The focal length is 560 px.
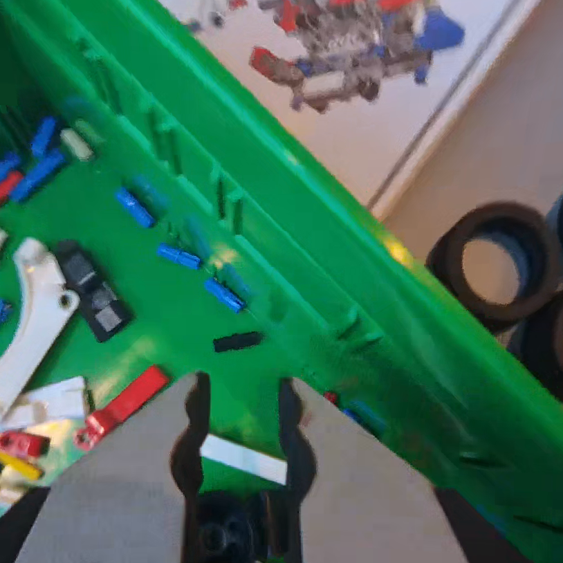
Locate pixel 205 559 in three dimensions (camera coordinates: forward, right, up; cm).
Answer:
(17.3, -2.6, -9.5)

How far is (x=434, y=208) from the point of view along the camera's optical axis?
0.228 metres

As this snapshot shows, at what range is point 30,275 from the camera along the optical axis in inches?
7.96

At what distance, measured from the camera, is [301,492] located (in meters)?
0.097

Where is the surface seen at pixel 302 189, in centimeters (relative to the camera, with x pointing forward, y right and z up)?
(11.9, 0.4, 1.6)

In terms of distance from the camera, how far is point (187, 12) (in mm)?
223

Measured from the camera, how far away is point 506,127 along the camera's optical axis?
0.237 m

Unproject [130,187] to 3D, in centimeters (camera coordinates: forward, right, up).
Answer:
(21.4, -5.5, 3.1)

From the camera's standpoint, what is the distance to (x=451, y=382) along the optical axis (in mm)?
126

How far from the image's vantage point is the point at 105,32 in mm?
139

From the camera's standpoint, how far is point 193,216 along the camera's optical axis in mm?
182

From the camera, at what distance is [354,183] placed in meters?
0.213
